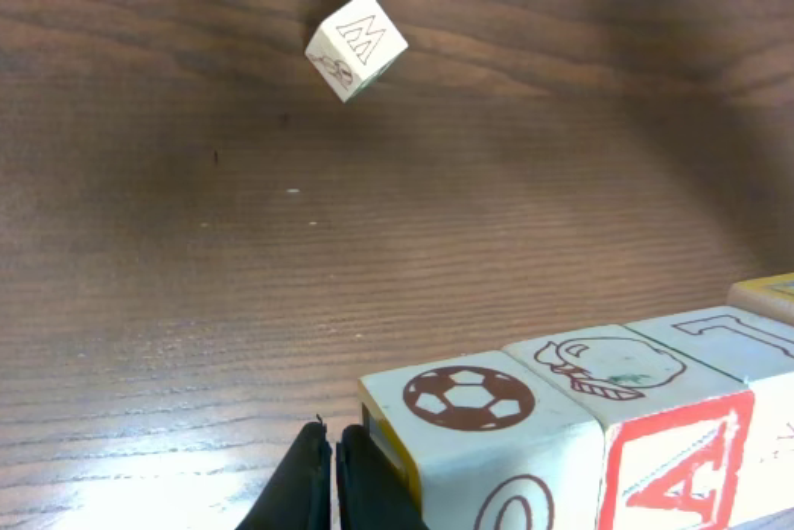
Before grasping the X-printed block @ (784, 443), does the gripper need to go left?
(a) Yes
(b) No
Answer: (b)
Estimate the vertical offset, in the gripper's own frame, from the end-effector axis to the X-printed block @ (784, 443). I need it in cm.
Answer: 0.6 cm up
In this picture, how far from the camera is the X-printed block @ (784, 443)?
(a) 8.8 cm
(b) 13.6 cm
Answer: (a)
